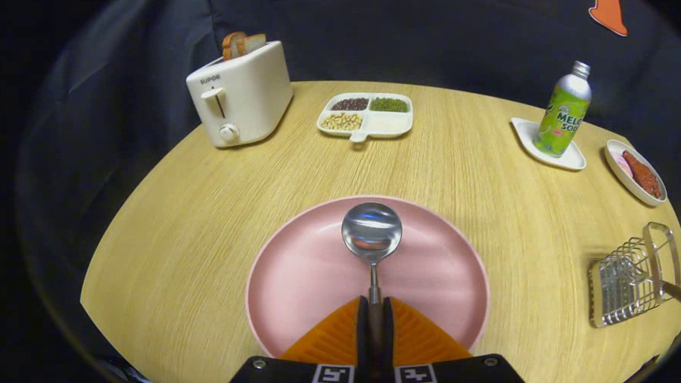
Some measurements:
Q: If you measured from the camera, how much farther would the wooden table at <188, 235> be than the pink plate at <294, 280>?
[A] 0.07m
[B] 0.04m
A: A
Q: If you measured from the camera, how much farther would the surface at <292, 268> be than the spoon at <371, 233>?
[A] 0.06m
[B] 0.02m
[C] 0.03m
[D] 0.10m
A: A
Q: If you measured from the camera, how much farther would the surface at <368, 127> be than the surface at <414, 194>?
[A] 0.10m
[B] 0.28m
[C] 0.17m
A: A
